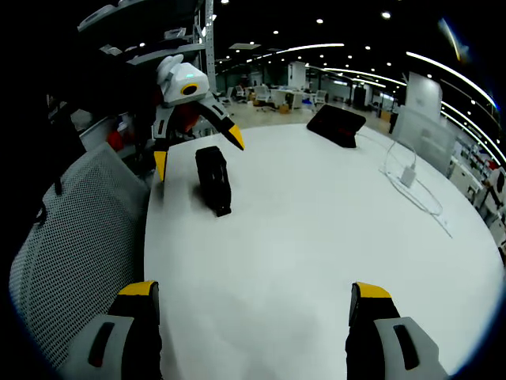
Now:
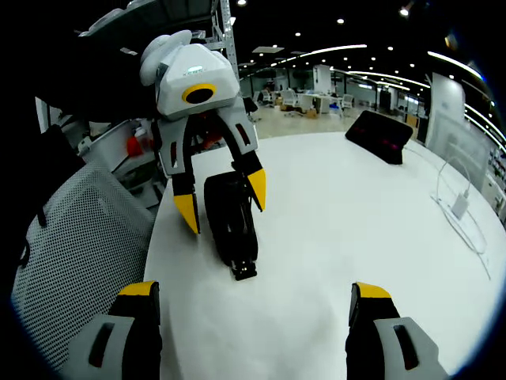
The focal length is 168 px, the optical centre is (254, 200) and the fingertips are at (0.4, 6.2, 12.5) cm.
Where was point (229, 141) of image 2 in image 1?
[209, 115]
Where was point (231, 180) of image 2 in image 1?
[212, 149]
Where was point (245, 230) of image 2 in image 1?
[223, 180]
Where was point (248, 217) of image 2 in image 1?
[225, 173]
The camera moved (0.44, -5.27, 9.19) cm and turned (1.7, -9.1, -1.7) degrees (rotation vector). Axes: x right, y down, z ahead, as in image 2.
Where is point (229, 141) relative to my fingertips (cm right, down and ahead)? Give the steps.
Same point in image 1: (209, 115)
Lens distortion: too large to triangulate
Depth by eye: about 17.4 cm
Right of the camera: about -2.8 cm
Down from the camera: about -6.5 cm
From the fingertips = (right, down, depth) - fingertips = (-2.8, -6.5, 17.4) - (0.4, 6.2, 12.5) = (-3.2, -12.7, 4.9) cm
Is that point where the fingertips would close? no
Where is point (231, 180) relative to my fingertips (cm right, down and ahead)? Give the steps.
Same point in image 1: (212, 149)
Lens distortion: too large to triangulate
Depth by eye: about 17.0 cm
Right of the camera = (x - centre x) * depth / focal length = (231 - 254) * 17.0 / 168 = -2.3 cm
Down from the camera = (y - centre y) * depth / focal length = (180 - 200) * 17.0 / 168 = -2.0 cm
From the fingertips = (right, down, depth) - fingertips = (-2.3, -2.0, 17.0) - (0.4, 6.2, 12.5) = (-2.7, -8.2, 4.5) cm
Is that point where the fingertips would close? no
